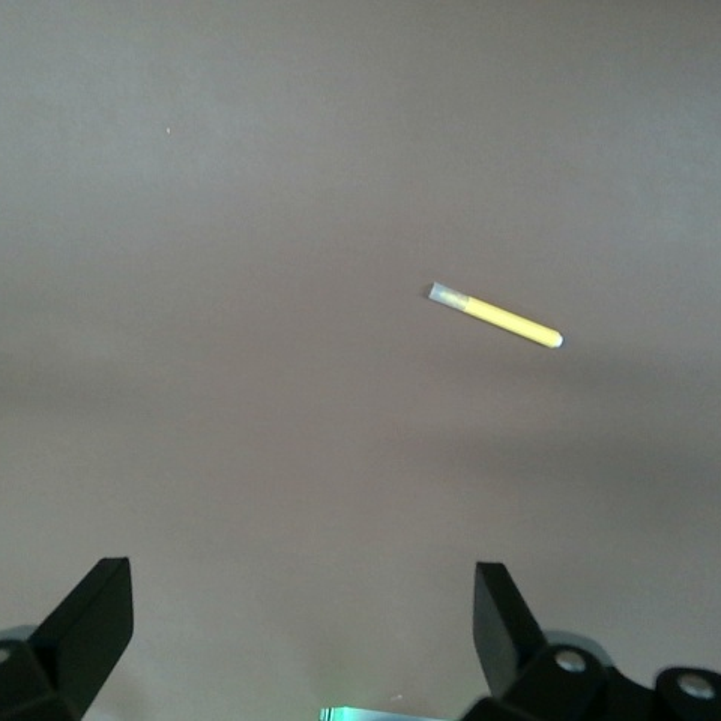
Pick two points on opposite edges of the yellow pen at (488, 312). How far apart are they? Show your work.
Actual span ≈ 13.6 cm
Endpoints: (431, 289), (563, 343)
Span in pixels = √((563 - 431)² + (343 - 289)²) = 143 px
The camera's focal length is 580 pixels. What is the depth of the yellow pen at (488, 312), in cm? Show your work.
Distance = focal length × actual span / span in pixels = 580 × 13.6 / 143 = 55.2 cm
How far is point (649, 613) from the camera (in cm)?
62.4
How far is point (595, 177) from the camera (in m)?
0.522
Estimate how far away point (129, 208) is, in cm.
55.0
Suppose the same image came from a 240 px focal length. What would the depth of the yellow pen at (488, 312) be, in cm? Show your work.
Distance = focal length × actual span / span in pixels = 240 × 13.6 / 143 = 22.8 cm
